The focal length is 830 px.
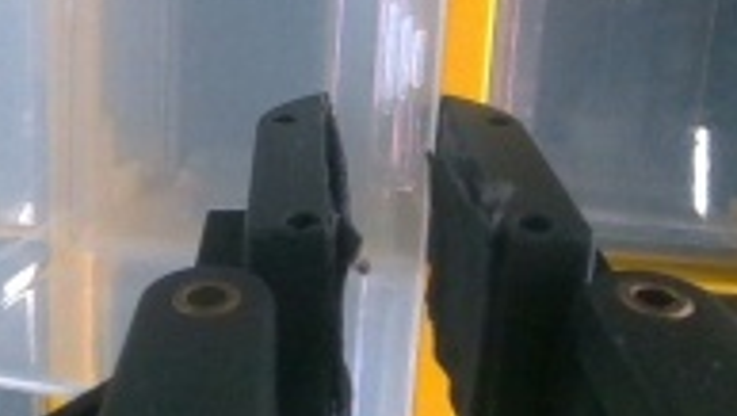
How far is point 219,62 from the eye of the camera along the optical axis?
0.196 m

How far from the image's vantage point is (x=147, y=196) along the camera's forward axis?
0.201 meters

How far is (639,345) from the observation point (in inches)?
2.69

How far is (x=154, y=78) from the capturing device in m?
0.195

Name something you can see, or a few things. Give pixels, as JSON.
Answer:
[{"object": "clear drawer", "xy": [124, 13]}]

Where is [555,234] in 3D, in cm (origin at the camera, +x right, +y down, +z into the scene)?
(1.7, 0.2, 7.9)

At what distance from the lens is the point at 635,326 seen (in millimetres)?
71

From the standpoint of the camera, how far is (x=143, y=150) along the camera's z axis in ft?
0.653

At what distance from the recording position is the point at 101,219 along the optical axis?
198mm

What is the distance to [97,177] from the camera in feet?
0.645

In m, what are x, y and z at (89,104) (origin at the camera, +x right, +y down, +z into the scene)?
(-0.067, -0.025, 0.192)
